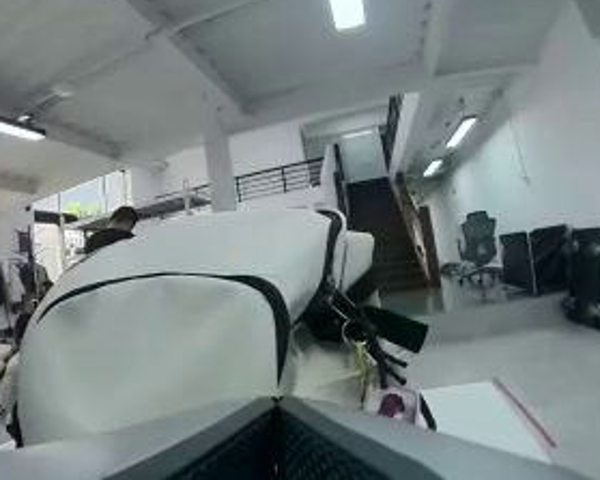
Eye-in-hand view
What is the distance between the camera and pixel column 117, row 80? Tell me briefly.
From the lens, pixel column 117, row 80 is about 2.51 m away.

How far does pixel column 332, row 369 lie from the point of view of this shot? Tell me briefly.
The camera is separated from pixel column 332, row 369 by 0.23 m.

depth of pixel column 106, row 35
Tell me briefly.
Measured from the camera, pixel column 106, row 35 is 1.94 m away.

So how far away from us is pixel column 310, row 356 in this picture? Tell me briefly.
The range from the camera to pixel column 310, row 356 is 0.24 m.

How far is pixel column 416, row 80 from me, looking through this camera? Tell me briefly.
The distance between the lens and pixel column 416, row 80 is 3.04 m.

